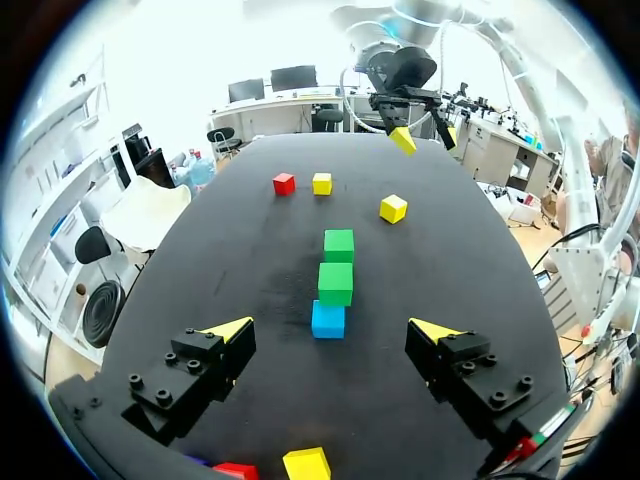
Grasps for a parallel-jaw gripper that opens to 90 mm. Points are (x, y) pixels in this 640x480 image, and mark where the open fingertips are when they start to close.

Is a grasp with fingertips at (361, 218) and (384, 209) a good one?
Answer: No

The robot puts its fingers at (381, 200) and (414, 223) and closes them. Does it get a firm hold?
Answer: Yes

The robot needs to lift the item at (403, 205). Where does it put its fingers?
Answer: [[379, 207], [402, 222]]

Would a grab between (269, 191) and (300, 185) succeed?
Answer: Yes

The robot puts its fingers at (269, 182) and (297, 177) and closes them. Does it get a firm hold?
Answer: No

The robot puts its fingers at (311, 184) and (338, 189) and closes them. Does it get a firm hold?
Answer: Yes

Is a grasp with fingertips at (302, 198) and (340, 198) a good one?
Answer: No

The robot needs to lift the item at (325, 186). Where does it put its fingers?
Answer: [[309, 187], [337, 190]]

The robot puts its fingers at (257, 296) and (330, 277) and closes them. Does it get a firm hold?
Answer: No

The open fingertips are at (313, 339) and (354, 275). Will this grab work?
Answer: Yes

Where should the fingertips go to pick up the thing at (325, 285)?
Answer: [[297, 324], [358, 278]]

